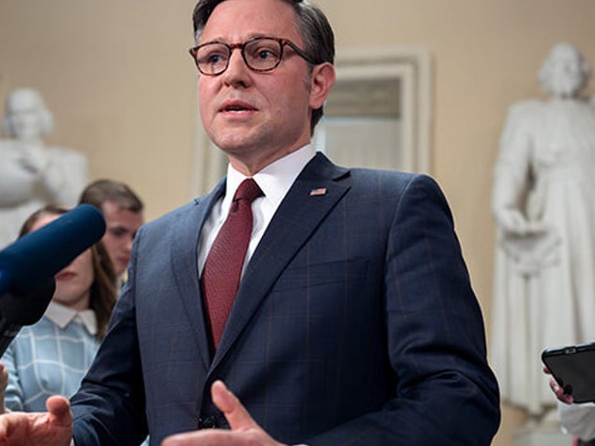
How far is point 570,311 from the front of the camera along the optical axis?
543 cm

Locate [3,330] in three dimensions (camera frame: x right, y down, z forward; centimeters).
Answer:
(-38, 14, 116)

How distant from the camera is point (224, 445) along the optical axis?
0.97 meters

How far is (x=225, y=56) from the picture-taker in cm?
163

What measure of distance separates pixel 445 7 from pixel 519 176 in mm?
1562

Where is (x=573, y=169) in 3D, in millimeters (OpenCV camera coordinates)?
(1693, -329, 5678)

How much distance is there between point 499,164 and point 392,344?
4.69 m

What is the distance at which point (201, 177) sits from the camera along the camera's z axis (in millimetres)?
6477

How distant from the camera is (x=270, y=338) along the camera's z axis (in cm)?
138

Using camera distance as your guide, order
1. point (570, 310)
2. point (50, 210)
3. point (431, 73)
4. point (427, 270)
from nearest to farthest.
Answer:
1. point (427, 270)
2. point (50, 210)
3. point (570, 310)
4. point (431, 73)

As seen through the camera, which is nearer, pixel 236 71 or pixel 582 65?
pixel 236 71

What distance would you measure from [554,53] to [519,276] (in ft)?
4.81

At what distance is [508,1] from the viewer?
657cm

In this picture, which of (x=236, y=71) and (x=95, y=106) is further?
(x=95, y=106)

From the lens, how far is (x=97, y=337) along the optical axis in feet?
8.99

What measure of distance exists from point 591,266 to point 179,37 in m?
3.47

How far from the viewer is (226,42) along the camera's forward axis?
1629 millimetres

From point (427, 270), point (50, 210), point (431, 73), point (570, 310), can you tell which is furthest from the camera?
point (431, 73)

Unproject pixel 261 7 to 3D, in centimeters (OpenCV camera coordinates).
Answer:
(-7, -39, 166)

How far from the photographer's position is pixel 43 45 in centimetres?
712

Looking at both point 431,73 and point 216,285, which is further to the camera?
point 431,73

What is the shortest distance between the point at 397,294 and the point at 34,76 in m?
6.19

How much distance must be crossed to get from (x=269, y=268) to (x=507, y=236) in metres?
4.51
